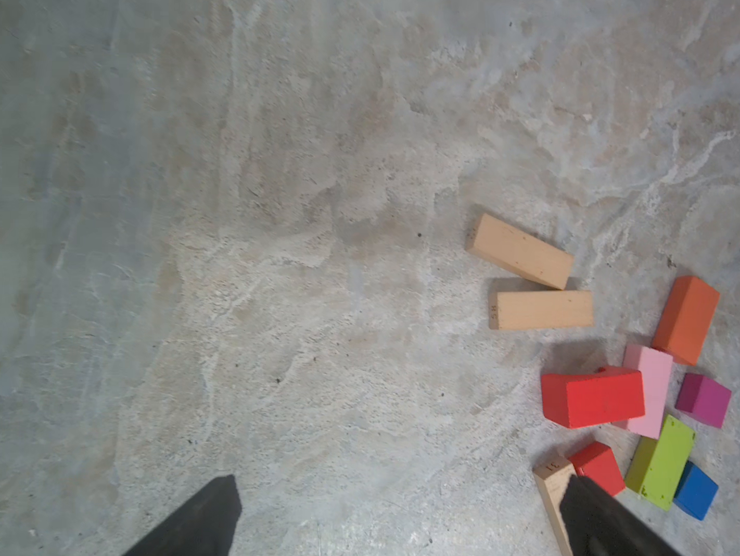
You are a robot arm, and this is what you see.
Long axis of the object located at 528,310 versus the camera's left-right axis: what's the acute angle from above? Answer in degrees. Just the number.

0

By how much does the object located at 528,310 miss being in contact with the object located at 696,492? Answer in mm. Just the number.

127

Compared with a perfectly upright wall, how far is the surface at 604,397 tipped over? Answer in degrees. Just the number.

88

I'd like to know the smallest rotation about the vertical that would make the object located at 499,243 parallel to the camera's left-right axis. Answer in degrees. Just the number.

21

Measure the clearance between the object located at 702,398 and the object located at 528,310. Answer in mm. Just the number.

99

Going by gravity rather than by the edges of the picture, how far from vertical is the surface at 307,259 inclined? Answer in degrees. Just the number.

90

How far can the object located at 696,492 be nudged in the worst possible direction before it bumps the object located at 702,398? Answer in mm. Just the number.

29

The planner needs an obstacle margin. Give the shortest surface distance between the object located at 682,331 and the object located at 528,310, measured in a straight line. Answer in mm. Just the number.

63

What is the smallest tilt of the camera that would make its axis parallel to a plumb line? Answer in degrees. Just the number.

8

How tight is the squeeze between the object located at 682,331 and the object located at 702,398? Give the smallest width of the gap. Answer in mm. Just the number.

13

